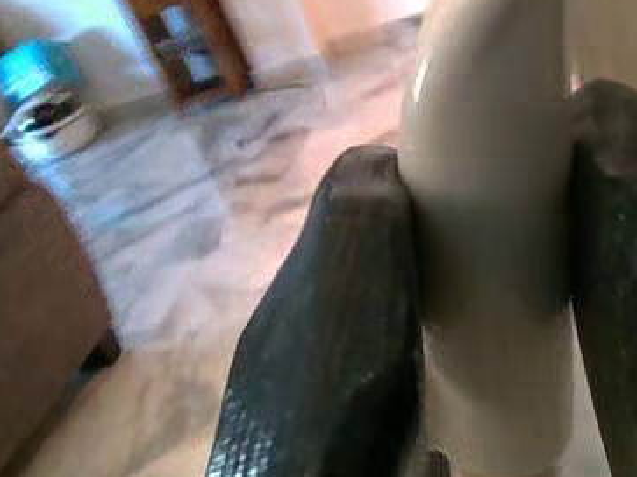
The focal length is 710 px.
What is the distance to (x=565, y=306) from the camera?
0.09 meters

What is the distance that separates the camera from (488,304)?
0.285 feet

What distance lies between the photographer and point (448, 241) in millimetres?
83

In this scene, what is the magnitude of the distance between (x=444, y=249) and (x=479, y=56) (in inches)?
0.98

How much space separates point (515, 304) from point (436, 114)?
0.03m

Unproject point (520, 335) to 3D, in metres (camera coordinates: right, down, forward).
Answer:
(0.026, 0.012, 0.090)

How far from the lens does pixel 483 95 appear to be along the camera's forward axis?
7.0 cm

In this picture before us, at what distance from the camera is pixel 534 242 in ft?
0.26

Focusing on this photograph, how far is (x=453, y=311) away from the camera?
8.9 centimetres

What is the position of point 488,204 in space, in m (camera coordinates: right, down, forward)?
(0.019, -0.004, 0.078)

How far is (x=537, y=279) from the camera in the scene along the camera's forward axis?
84 mm

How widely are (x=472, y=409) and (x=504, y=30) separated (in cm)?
5.6

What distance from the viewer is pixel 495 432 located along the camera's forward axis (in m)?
0.10

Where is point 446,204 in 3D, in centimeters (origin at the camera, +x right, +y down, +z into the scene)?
(1.4, -0.4, 8.0)

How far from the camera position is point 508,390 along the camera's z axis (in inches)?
3.80
